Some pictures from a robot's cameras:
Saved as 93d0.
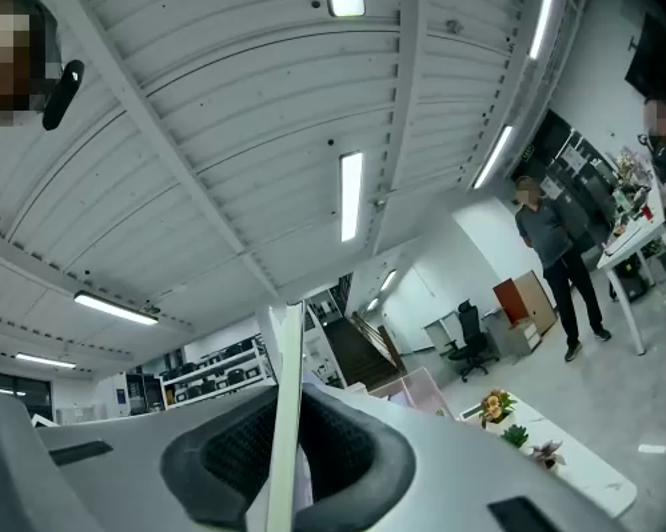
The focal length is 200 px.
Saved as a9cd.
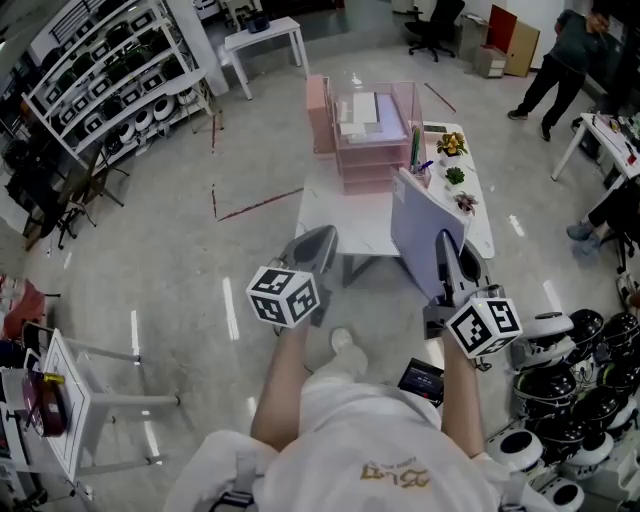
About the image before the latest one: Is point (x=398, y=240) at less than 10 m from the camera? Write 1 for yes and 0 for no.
1
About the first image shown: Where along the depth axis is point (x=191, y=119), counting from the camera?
1.07 m
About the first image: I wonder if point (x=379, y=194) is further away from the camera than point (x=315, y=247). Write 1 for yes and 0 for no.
0
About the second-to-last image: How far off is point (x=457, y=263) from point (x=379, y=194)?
2.07 m
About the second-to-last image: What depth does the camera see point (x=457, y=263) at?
3.56 m
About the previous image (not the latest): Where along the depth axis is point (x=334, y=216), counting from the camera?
2.80 m
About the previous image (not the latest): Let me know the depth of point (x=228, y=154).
1.44 m
